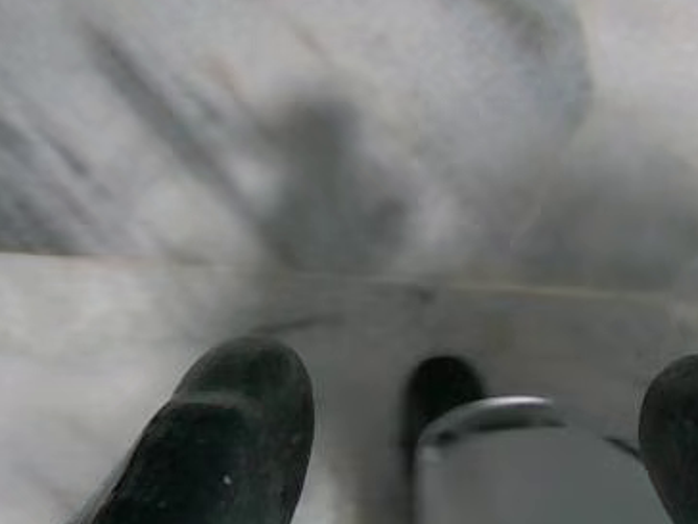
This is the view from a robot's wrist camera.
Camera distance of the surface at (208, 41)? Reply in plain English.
The distance from the camera to the surface at (208, 41) is 65.8 centimeters.
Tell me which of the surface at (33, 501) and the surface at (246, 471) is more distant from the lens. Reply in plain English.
Between the surface at (33, 501) and the surface at (246, 471), the more distant from the lens is the surface at (33, 501).
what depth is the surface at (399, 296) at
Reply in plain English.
In camera coordinates, the surface at (399, 296) has a depth of 63.3 centimeters.
